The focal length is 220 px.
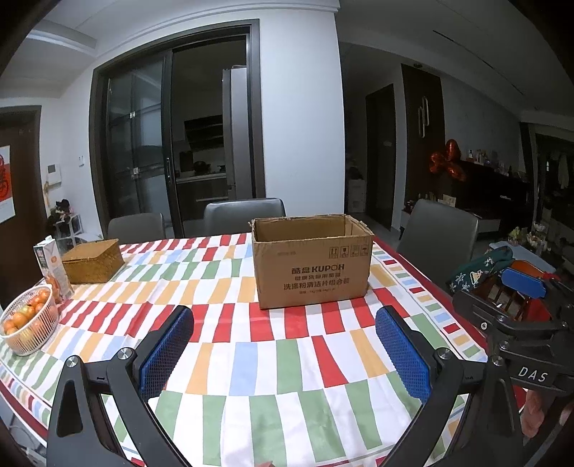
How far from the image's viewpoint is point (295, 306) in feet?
1.47

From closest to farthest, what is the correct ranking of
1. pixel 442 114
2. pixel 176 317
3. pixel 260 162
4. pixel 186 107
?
pixel 176 317 → pixel 260 162 → pixel 442 114 → pixel 186 107

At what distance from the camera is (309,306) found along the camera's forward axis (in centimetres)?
44.5

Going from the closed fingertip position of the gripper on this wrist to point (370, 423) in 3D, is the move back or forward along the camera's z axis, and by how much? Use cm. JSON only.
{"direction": "forward", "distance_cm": 7.0}

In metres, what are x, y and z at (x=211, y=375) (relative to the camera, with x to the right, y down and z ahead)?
(-0.113, 0.205, 0.288)

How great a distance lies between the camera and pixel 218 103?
116.46 inches

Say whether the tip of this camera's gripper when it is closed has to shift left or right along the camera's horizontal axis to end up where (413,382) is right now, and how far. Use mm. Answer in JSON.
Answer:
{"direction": "right", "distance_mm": 53}

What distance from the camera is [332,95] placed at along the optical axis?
4.305 ft

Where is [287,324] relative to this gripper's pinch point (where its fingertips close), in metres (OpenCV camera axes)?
(0.007, 0.117, 0.269)

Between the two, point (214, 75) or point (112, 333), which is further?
point (214, 75)

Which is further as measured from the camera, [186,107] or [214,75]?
[186,107]

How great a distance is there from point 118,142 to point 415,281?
2.22 metres

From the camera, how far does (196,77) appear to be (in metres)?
2.68

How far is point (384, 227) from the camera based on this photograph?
2.99m

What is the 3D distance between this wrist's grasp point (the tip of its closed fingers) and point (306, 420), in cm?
21.5

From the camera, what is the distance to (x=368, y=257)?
41.5cm

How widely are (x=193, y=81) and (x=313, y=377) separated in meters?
4.11

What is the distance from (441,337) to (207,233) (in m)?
0.93

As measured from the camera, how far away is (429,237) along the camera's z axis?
81.8 cm

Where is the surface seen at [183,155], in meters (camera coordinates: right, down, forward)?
(-1.780, -1.563, 3.379)

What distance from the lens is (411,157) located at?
2.22 metres

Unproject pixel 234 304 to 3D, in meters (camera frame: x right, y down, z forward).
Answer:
(-0.109, 0.131, 0.461)

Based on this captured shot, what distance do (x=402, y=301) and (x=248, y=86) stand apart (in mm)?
1611

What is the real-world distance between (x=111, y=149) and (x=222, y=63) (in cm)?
244.0

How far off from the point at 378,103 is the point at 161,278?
354.6 cm

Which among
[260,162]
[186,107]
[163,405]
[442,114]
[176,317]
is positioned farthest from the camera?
[186,107]

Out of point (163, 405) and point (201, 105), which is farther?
point (201, 105)
